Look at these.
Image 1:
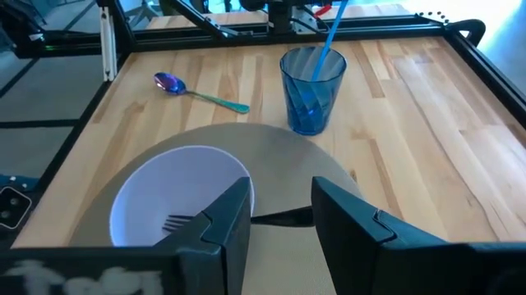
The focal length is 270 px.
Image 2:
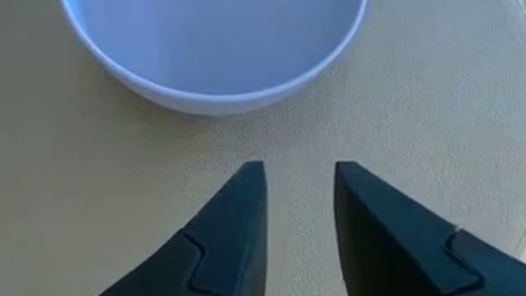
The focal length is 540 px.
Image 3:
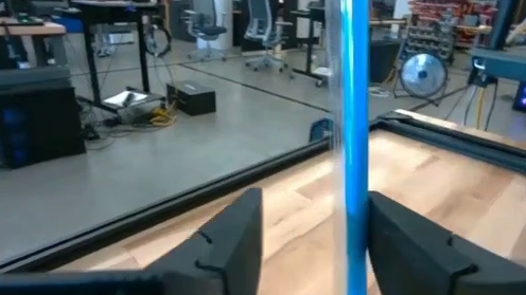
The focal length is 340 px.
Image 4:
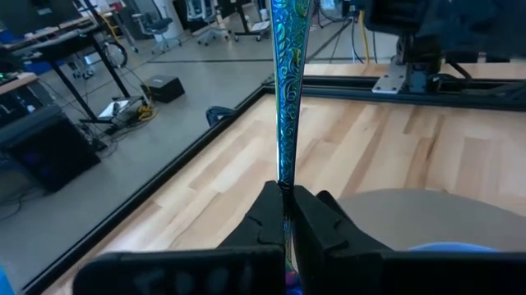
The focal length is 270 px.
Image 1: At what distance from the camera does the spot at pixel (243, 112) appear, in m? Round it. ~0.47 meters
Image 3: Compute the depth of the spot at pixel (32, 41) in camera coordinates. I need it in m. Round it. ~2.44 meters
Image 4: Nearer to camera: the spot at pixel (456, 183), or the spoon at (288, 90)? the spoon at (288, 90)
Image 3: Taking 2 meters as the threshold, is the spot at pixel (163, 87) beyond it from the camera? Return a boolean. true
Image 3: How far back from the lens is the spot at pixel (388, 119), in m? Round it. ~0.75 meters
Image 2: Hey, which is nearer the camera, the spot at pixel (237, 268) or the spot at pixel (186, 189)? the spot at pixel (237, 268)
